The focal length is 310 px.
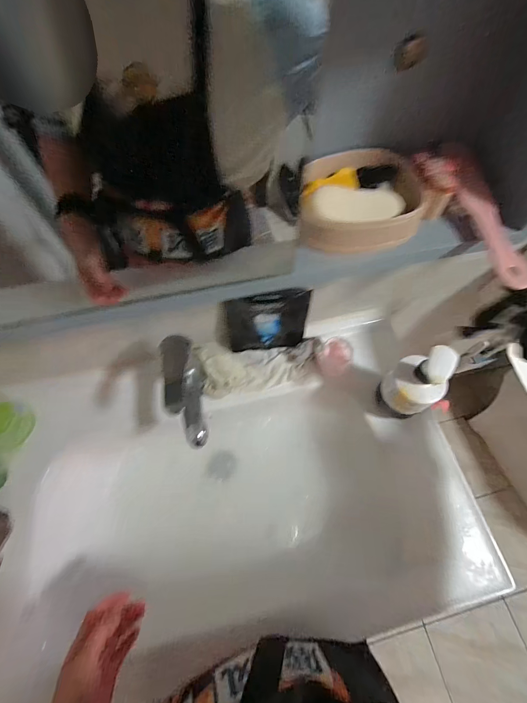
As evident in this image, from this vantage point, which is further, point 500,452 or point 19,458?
point 500,452

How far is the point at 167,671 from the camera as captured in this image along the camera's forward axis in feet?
1.526

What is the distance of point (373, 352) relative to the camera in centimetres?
61.0

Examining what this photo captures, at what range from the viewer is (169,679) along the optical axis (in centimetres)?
45.9

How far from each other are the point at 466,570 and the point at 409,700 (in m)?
0.909

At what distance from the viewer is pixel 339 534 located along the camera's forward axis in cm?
53.4

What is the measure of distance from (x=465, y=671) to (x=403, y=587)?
0.882 m

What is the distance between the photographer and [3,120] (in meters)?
0.696

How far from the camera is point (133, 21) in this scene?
1.150ft

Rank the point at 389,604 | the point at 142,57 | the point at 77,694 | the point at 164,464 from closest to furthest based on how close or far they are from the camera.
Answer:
the point at 77,694
the point at 142,57
the point at 389,604
the point at 164,464

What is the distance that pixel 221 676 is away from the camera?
0.351 m

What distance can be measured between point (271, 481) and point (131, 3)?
717mm

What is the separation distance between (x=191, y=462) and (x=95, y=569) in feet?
0.709

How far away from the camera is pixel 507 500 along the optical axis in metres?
1.207

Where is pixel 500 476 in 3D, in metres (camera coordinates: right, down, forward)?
(0.945, 0.497, 1.227)

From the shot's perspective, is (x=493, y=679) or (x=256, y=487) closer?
(x=256, y=487)

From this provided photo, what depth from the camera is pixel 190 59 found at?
389 mm

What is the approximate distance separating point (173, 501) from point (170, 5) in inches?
28.20

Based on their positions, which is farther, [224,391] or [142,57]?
[224,391]

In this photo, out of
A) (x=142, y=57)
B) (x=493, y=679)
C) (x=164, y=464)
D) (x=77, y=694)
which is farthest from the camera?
(x=493, y=679)

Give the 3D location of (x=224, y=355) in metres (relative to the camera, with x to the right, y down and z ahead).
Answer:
(-0.069, 0.007, 0.549)

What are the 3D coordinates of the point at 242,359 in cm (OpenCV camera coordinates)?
(-3.7, 1.4, 56.2)

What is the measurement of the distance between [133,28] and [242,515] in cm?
73.8
